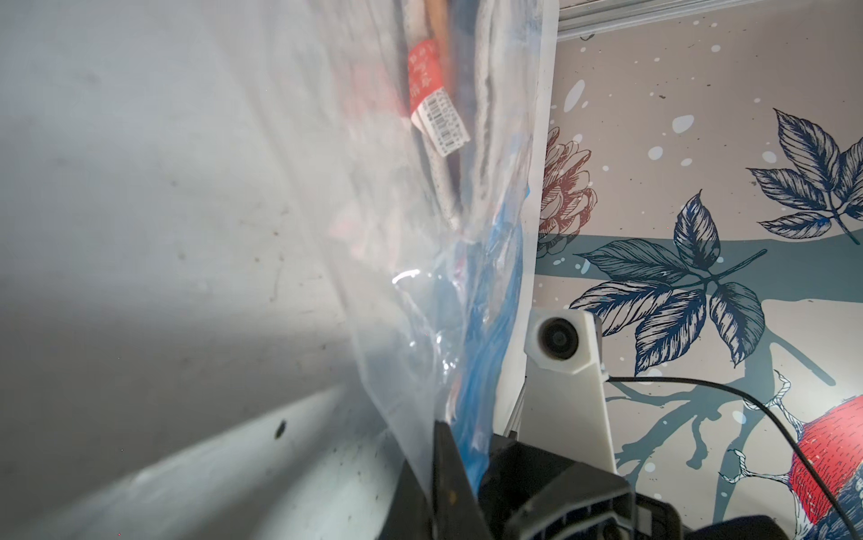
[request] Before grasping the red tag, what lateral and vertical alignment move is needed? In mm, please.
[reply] Left: 2 millimetres, then up: 98 millimetres.
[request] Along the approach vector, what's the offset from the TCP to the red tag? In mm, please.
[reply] 63 millimetres.
